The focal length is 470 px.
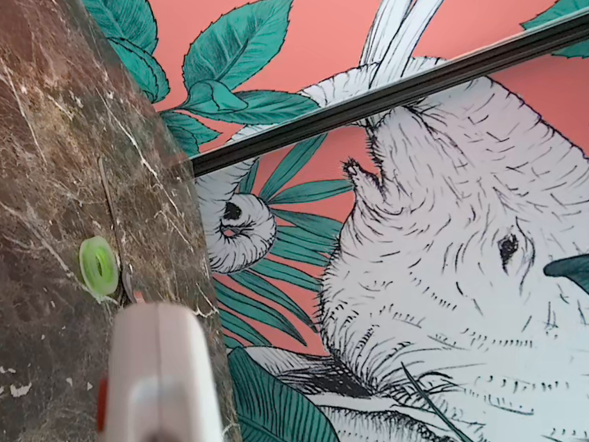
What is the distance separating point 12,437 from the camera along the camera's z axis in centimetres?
24.0

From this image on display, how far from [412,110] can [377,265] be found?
0.297 m

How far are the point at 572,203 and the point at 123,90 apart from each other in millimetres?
721

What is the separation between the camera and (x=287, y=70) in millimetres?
871

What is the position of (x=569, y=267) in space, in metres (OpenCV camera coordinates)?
(0.391, 0.065, 0.867)

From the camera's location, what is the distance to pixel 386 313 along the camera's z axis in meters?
0.876

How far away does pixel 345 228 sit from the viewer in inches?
36.95

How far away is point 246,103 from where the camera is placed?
0.906 meters

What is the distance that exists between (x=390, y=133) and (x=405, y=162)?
2.59 inches

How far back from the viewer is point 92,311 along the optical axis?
37.4cm

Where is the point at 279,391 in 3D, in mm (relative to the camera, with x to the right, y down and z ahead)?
(-33, 279, 850)

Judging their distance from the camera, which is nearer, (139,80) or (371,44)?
(139,80)

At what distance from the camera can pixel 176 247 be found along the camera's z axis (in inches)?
26.65

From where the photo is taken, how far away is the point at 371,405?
32.57 inches

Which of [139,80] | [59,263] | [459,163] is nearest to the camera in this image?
[59,263]

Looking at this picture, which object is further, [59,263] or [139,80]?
[139,80]

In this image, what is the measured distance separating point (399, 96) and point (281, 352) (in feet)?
1.663

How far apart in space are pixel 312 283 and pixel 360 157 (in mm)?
253

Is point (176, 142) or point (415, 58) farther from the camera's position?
point (415, 58)

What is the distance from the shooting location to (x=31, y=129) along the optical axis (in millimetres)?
349

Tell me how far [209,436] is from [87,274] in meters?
0.362

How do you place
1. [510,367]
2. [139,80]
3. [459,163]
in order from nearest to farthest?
1. [139,80]
2. [510,367]
3. [459,163]

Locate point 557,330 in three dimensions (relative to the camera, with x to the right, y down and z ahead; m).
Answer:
(0.363, 0.150, 0.837)
